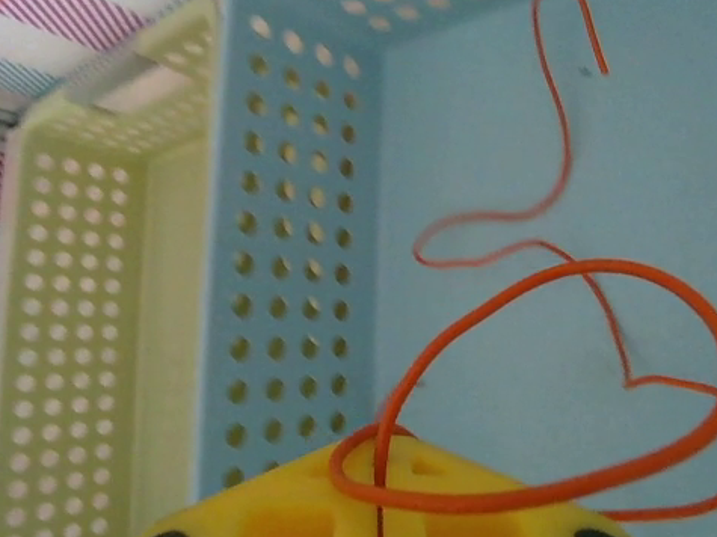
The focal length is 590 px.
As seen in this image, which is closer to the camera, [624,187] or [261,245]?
[624,187]

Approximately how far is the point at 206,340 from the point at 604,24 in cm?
17.2

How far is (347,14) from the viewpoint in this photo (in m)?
0.233

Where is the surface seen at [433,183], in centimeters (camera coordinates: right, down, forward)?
(3.1, -3.5, 24.2)

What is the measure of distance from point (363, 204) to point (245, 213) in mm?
57

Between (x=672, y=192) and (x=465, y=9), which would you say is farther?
(x=465, y=9)

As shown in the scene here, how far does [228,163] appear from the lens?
0.679ft

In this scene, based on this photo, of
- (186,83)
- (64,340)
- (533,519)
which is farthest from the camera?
(64,340)

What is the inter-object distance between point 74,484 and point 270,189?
257 millimetres

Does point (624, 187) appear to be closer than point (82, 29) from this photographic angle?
Yes

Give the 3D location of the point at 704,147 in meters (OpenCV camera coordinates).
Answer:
(0.103, -0.036, 0.172)

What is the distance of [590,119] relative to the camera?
0.197 meters

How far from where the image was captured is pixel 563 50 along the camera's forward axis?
0.674 ft

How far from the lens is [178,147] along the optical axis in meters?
0.375

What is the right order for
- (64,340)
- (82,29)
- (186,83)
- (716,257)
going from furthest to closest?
(82,29)
(64,340)
(186,83)
(716,257)

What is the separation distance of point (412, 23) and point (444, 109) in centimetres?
3.8

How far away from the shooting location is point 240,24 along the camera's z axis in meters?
0.212

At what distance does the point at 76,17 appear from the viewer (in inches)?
18.23

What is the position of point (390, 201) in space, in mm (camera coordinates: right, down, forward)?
(14, -29, 255)

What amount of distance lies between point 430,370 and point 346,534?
17.4 centimetres

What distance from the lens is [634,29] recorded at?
18.8cm

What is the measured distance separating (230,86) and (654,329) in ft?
0.531

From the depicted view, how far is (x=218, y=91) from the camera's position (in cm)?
20.9
